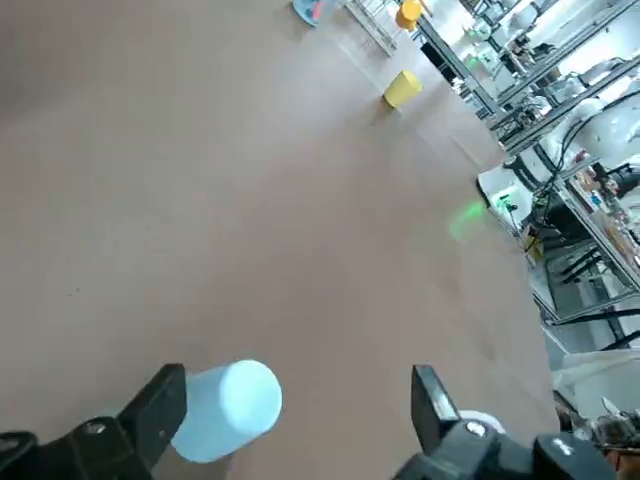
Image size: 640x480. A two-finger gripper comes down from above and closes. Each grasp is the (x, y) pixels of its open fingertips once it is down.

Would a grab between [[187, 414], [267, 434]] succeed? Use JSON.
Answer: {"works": true}

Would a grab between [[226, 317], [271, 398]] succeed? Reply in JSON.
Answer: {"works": false, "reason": "slips"}

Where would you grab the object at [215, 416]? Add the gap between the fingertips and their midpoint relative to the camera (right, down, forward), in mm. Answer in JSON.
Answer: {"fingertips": [[214, 356], [247, 459]], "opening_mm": 85, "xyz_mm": [-75, 132, 317]}

